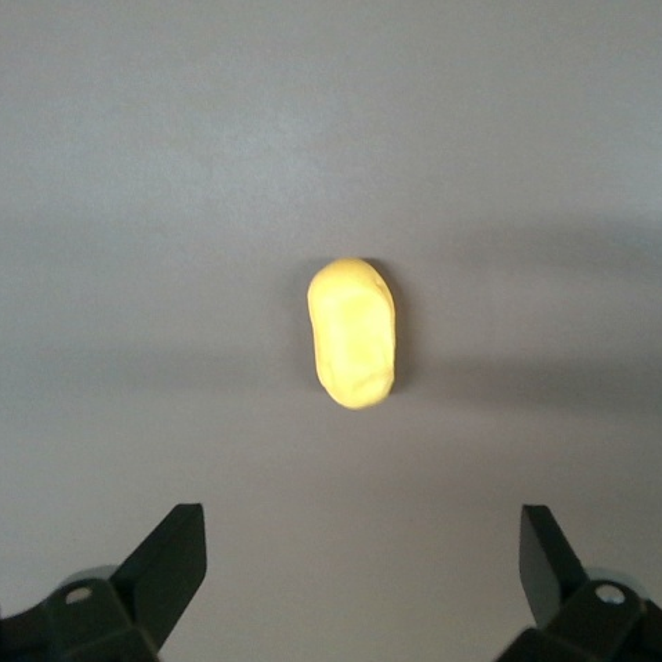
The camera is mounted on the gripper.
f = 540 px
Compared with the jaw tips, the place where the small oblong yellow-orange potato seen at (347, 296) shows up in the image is higher.
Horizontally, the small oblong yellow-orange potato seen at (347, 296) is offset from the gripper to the left.
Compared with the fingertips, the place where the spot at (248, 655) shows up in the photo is lower.
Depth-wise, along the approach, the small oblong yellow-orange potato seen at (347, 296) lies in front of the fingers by 151mm.
